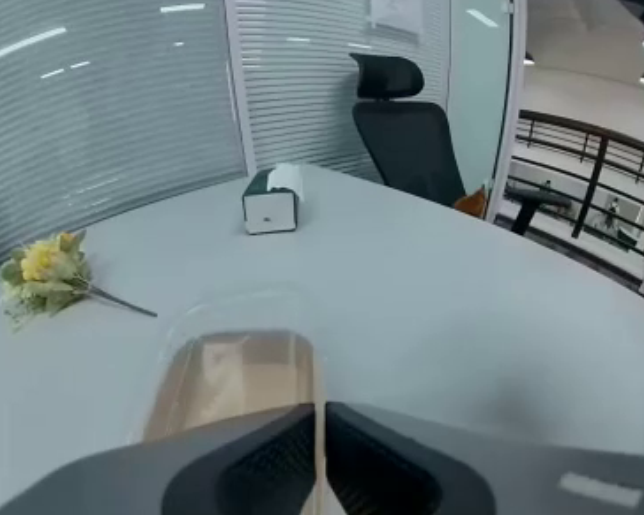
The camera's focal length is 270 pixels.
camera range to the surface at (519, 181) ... 194.9cm
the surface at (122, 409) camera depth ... 19.2cm
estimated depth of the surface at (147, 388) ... 21.4cm
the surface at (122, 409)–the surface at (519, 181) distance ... 268.9cm
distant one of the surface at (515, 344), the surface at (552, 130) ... The surface at (552, 130)
